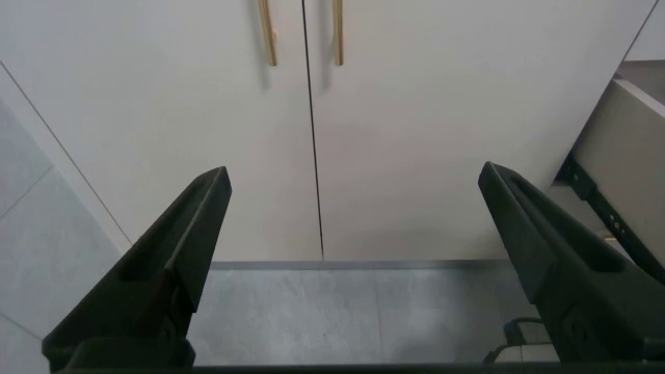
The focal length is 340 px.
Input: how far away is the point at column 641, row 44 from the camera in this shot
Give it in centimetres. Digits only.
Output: 42.9
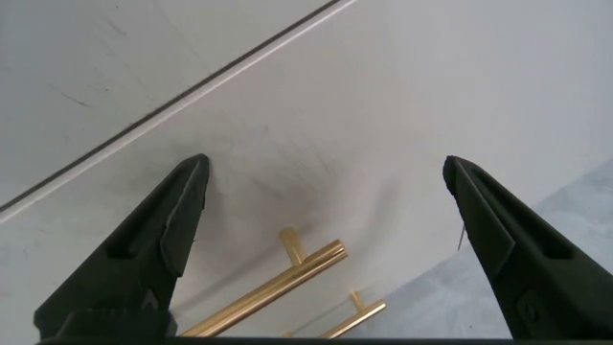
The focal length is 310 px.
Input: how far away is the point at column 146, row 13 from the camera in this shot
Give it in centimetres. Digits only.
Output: 9.4
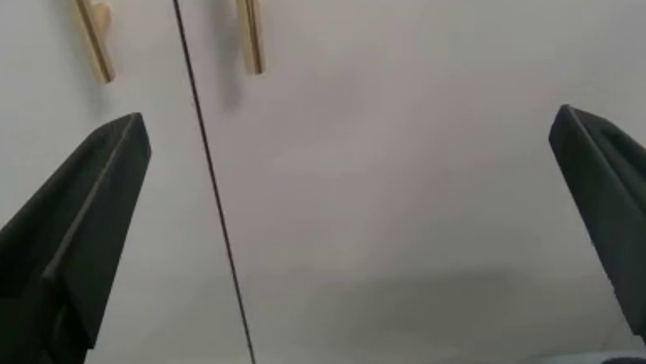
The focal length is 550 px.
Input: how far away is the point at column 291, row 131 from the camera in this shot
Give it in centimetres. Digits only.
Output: 34.6
